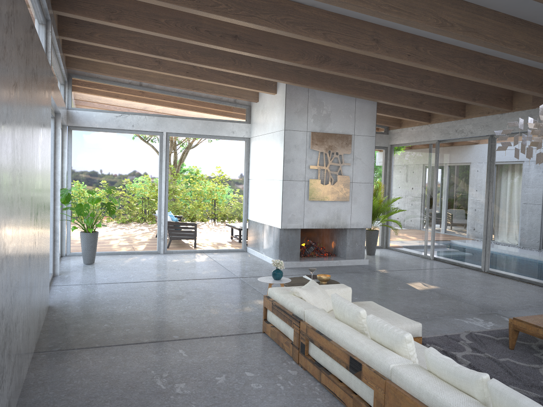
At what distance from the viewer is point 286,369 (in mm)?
4241

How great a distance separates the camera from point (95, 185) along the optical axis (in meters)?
9.89

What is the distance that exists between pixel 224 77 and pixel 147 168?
8.95ft

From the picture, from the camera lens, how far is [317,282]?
19.4 feet

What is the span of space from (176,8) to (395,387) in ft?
15.1

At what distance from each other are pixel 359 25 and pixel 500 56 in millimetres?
2386

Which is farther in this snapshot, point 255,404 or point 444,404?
point 255,404

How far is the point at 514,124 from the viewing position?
4.37 meters

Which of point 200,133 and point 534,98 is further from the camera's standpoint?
point 200,133

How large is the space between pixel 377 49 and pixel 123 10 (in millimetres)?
3395

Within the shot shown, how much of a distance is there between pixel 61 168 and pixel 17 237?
667 centimetres

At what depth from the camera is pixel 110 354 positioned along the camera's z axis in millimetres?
4455

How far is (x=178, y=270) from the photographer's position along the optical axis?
8646 mm

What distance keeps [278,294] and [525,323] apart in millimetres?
2534

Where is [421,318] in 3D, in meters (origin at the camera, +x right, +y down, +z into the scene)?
(1.92, 1.48, 6.04)

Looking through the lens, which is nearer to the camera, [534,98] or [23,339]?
[23,339]

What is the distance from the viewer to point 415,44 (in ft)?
21.3

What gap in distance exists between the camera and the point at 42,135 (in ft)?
16.3

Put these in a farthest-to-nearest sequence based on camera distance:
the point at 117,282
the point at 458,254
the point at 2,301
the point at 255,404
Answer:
the point at 458,254
the point at 117,282
the point at 255,404
the point at 2,301

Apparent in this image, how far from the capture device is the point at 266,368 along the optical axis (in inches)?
167

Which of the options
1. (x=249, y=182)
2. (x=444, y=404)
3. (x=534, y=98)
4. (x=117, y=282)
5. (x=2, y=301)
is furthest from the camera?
(x=249, y=182)

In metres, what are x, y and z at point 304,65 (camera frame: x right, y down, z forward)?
(0.51, -2.11, 7.18)

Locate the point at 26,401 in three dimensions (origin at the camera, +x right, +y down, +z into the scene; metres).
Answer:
(-1.82, 1.47, 3.49)
